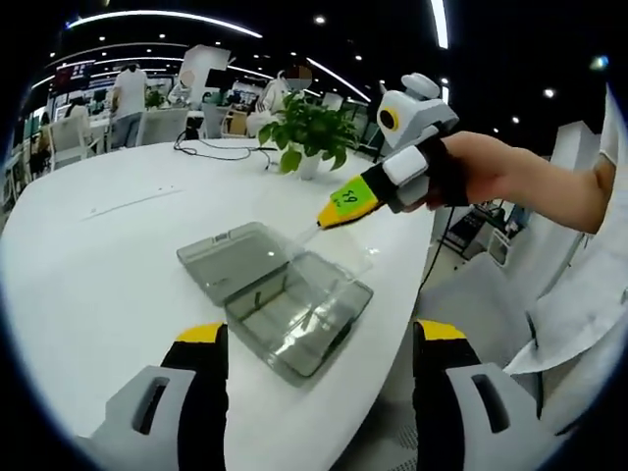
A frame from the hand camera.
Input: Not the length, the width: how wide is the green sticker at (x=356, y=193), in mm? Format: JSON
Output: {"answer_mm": 28}
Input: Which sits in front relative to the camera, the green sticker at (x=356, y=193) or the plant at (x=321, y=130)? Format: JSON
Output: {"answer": "green sticker"}
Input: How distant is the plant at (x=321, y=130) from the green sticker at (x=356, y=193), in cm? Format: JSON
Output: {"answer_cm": 53.3}
